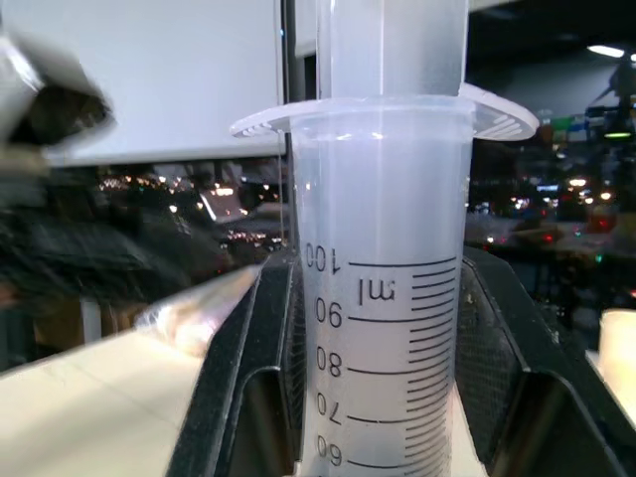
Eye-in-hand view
How far does the camera sit from the graduated barrel at [384, 299]?
6.9 cm.
Point [444, 239] to the graduated barrel at [384, 299], how far?
1.6 cm.
How much distance separates the camera from point [463, 33]?
7.4 cm.
In this picture, how far from the camera is point [444, 239]?
7.2 cm.
